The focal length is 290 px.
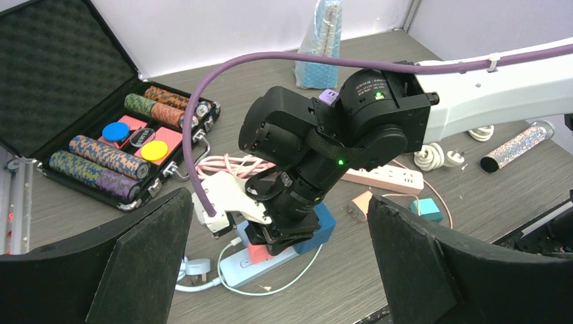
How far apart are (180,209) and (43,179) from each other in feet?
1.892

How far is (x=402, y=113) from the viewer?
23.8 cm

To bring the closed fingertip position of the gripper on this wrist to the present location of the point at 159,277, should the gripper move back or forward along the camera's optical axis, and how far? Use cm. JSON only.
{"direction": "back", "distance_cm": 4.1}

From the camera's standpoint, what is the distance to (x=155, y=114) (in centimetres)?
62.0

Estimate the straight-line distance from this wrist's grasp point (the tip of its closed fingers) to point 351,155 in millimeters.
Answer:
135

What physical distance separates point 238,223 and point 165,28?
1.705 ft

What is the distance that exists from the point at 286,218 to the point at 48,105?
518mm

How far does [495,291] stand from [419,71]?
23.5 cm

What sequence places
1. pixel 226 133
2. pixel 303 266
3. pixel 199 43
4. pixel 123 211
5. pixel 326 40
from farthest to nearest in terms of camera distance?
1. pixel 199 43
2. pixel 326 40
3. pixel 226 133
4. pixel 123 211
5. pixel 303 266

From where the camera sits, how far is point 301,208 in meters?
0.323

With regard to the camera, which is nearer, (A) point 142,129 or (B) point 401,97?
(B) point 401,97

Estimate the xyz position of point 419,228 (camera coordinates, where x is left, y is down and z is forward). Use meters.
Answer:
(-0.044, 0.022, 0.095)

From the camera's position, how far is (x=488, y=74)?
9.68 inches

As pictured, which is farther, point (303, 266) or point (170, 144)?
point (170, 144)

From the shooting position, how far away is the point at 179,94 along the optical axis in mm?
670

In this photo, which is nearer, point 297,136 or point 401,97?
point 401,97

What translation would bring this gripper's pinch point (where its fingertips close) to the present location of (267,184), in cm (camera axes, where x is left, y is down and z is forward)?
(1.9, 0.7, 19.7)

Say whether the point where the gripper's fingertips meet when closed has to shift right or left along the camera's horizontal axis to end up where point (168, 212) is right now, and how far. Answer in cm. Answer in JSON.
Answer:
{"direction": "left", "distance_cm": 4.4}

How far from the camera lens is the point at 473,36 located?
86.0cm

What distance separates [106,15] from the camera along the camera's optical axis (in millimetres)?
625

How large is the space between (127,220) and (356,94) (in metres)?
0.214

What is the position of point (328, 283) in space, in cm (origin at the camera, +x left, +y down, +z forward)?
(-6.6, 19.2, 46.3)

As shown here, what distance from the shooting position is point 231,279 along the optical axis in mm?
429

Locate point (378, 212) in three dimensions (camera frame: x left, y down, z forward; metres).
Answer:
(-0.042, 0.022, 0.131)

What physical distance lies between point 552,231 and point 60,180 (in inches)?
35.29

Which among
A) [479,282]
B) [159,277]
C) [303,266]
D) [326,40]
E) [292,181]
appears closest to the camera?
[479,282]

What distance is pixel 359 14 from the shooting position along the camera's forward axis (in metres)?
0.937
